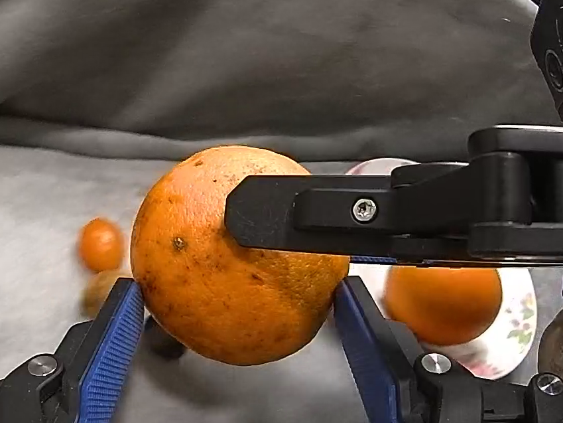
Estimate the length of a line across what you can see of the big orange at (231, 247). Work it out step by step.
True span ~ 6.9 cm
Edges: (189, 157), (282, 357)
Span in the image = sqrt((282 - 189)**2 + (357 - 157)**2) = 221 px
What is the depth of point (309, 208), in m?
0.09
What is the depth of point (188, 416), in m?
0.16
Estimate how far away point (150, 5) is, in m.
0.20
